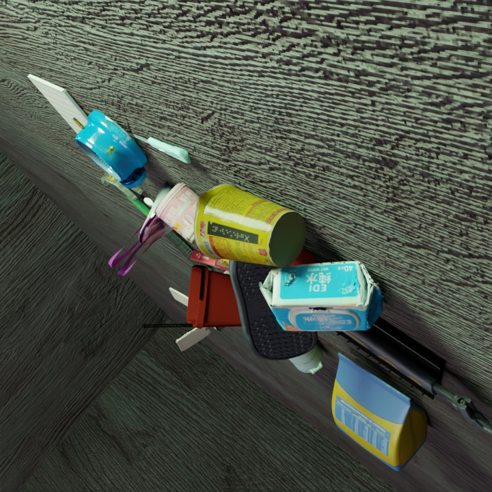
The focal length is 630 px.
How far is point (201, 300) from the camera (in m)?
1.142
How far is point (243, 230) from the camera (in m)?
0.718
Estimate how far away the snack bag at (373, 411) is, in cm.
113.9
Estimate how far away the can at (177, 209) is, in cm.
99.0
